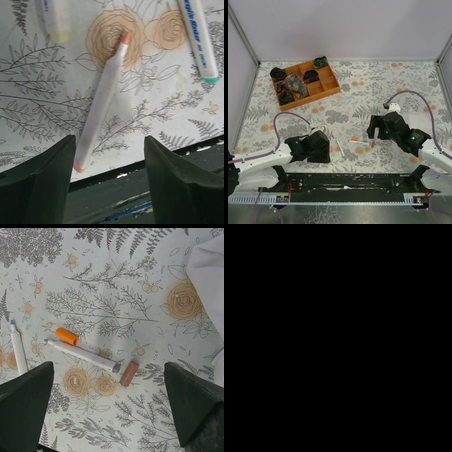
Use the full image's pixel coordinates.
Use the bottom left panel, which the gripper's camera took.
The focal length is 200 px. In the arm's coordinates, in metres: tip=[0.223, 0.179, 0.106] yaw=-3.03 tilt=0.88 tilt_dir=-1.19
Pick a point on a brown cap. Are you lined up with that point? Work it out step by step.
Brown cap: pixel (128, 373)
Going straight down, the gripper lands at: (135, 352)
Gap right in the image ≈ -0.006 m
Gap up in the image ≈ -0.026 m
Image right, in the arm's axes = (cos(yaw), sin(yaw)) = (cos(-3.03), sin(-3.03)) = (-0.994, -0.111)
Image up, in the arm's axes = (-sin(yaw), cos(yaw)) = (0.111, -0.994)
Move = gap right × image right + gap up × image up = -0.006 × (-0.994, -0.111) + (-0.026) × (0.111, -0.994) = (0.003, 0.027) m
New position = tip + move = (0.223, 0.179) + (0.003, 0.027) = (0.226, 0.206) m
Distance to move = √(0.003² + 0.027²) = 0.027 m
Lined up (within 0.02 m)? 0.027 ≥ 0.02, so no
